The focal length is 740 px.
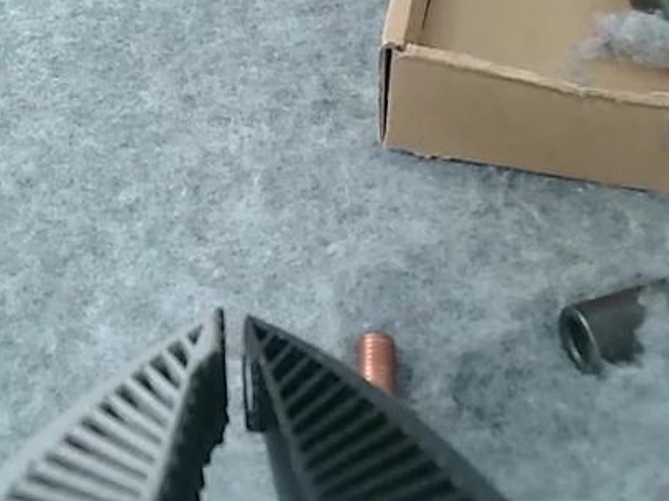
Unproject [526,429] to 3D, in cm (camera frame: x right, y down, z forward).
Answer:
(4.4, 4.1, 17.6)

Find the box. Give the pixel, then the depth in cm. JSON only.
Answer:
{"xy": [569, 125], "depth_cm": 18.4}

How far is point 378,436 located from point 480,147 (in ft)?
0.396

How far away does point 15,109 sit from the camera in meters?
0.239

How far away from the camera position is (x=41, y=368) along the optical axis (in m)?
0.193

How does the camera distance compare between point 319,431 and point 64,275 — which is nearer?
point 319,431

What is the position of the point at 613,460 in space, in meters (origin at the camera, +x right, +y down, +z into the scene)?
(0.062, 0.047, 0.171)

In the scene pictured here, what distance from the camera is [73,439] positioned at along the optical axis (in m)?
0.093

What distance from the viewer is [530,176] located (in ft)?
0.687

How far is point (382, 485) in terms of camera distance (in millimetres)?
90

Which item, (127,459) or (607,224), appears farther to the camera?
(607,224)

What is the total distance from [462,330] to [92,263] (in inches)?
4.05

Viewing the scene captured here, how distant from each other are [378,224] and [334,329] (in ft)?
0.110

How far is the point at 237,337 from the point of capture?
19.3cm

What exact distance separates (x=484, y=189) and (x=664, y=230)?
0.155 ft

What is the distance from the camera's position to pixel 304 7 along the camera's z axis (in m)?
0.251

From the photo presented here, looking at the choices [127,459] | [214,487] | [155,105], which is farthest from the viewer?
[155,105]

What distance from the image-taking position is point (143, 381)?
104mm
